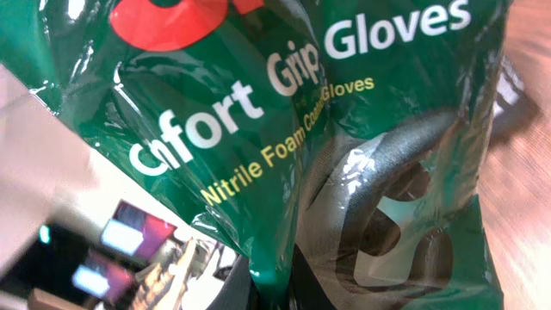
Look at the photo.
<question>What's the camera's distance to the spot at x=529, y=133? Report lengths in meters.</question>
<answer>Close to 0.408 meters.</answer>
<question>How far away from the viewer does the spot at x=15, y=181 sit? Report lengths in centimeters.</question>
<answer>Estimated at 223.0 centimeters.</answer>
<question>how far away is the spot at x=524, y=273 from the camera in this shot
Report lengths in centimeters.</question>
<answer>It's 32.6 centimeters away.</answer>
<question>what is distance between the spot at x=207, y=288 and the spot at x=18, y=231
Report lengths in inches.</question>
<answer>About 100.6 inches apart.</answer>
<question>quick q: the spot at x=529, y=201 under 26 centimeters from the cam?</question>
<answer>No</answer>
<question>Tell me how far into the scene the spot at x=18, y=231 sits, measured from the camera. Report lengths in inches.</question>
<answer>It's about 86.4 inches away.</answer>
